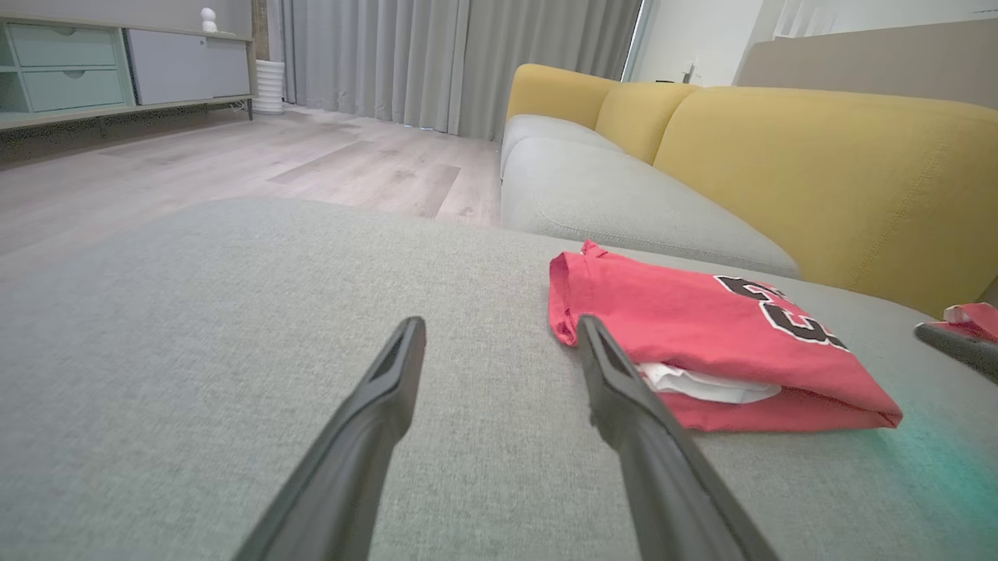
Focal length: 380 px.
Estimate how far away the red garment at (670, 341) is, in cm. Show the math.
True span: about 22.1 cm
Edge pixels: (549, 312), (887, 395)
Apparent span = sqrt((887 - 549)^2 + (395 - 312)^2) = 348 px
Distance = focal length * true span / apparent span = 380 * 22.1 / 348 = 24.1 cm
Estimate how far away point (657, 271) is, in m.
0.292
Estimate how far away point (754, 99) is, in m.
1.066
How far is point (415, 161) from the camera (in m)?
2.293
